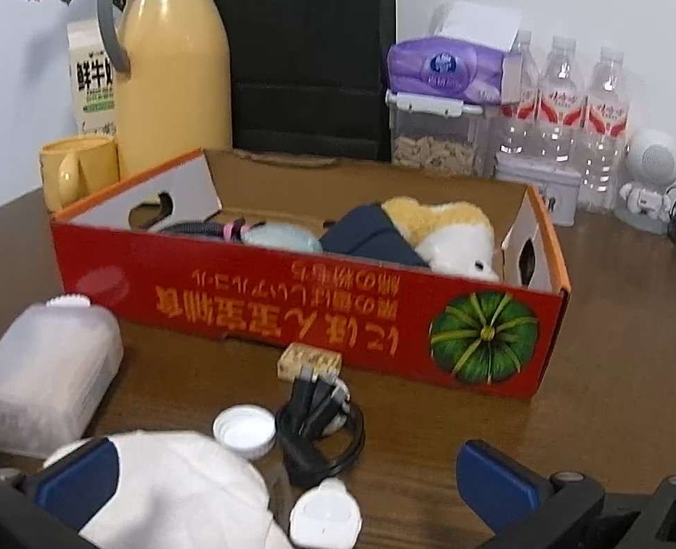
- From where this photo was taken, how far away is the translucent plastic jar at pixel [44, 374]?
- 218mm.
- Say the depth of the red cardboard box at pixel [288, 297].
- 288mm.
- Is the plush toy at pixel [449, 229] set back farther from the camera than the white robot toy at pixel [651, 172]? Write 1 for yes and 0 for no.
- 0
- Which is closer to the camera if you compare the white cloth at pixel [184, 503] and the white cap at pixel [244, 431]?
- The white cloth.
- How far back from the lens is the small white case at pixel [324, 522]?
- 188mm.
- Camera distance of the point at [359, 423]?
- 246mm.
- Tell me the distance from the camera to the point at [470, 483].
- 123mm.
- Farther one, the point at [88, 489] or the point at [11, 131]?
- The point at [11, 131].
